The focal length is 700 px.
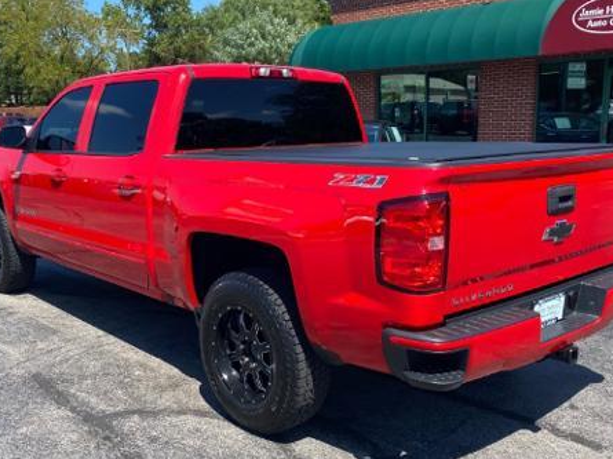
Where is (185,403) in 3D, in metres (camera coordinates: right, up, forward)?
(-0.70, -1.01, 4.04)

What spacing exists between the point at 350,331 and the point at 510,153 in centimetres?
112

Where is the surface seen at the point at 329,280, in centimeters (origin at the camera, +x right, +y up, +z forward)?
(10, -22, 308)

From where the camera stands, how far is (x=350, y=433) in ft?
12.1

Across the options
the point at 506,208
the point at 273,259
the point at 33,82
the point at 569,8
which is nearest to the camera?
the point at 506,208

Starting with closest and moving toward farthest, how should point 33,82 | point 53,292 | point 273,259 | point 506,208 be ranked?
point 506,208, point 273,259, point 53,292, point 33,82

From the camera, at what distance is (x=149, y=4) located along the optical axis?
229ft

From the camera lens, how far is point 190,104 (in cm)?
421

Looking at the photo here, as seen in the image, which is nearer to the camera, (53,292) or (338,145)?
(338,145)

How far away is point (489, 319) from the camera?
121 inches

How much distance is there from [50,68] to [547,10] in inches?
1713

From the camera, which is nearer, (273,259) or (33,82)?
(273,259)

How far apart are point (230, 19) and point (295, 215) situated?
78553 mm

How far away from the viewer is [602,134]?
14513mm

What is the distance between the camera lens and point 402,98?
18.1 metres

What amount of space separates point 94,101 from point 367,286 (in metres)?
2.83

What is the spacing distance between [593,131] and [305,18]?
46589 millimetres

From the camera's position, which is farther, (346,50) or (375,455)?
(346,50)

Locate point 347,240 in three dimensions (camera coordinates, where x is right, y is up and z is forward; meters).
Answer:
(0.17, -0.05, 2.97)

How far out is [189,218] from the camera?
12.3 feet

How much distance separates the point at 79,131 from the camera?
4.97 meters

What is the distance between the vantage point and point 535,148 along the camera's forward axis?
3.67m

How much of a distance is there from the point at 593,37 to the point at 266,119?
32.4 ft
